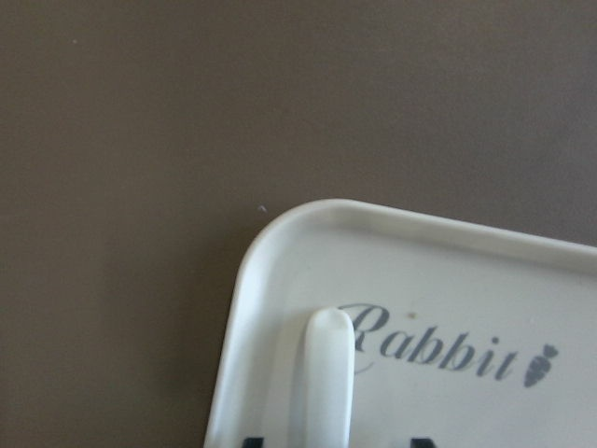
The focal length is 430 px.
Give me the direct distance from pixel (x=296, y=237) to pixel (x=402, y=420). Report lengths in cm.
About 7.8 cm.
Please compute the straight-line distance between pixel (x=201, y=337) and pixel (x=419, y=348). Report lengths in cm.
About 8.1 cm.
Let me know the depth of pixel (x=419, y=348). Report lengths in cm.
About 15.8 cm.
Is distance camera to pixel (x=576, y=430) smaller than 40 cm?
Yes.
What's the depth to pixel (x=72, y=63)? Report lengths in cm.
About 16.7 cm.
